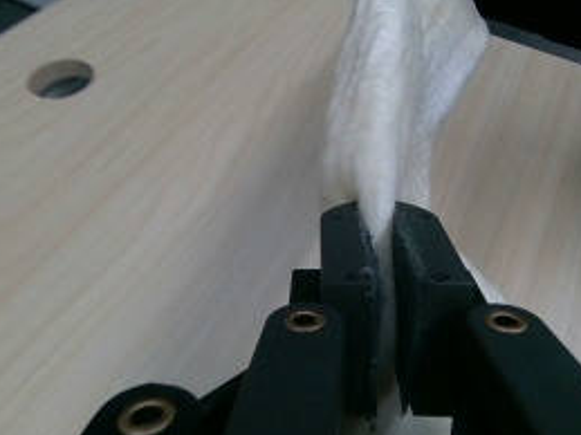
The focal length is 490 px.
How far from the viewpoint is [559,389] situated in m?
0.056

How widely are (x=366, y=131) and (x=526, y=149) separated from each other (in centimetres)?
28.7

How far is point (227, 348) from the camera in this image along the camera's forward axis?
0.891 ft

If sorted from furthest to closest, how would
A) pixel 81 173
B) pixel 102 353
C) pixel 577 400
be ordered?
pixel 81 173 > pixel 102 353 > pixel 577 400

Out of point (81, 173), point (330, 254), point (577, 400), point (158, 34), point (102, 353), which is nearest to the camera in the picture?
point (577, 400)

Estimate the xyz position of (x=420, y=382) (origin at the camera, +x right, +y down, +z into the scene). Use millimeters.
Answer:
(23, 29, 83)

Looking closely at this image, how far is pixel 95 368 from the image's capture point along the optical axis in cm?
26.6

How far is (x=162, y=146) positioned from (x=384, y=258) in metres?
0.289

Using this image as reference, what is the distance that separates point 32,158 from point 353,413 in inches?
13.30

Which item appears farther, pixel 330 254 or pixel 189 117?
pixel 189 117

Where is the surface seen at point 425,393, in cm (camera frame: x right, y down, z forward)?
(2.3, 3.1, 8.3)

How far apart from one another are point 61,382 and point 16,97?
0.780ft

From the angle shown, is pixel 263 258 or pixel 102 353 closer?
pixel 102 353

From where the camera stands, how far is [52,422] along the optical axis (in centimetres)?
25.1

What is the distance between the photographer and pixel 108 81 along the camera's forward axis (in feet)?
1.319

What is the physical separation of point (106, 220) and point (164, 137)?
79 mm

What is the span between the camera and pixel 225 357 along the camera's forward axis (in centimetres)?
26.9

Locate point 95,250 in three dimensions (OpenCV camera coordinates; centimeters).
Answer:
(-11.9, 2.0, 30.9)

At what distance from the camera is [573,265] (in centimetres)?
30.0

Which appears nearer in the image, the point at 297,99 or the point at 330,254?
the point at 330,254

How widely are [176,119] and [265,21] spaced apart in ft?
0.480

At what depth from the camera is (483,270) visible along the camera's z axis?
298 mm

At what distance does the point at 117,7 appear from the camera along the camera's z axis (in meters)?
0.464
